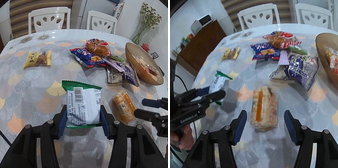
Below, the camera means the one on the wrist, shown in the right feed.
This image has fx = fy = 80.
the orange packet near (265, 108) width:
5.1 cm
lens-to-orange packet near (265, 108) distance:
13.4 cm
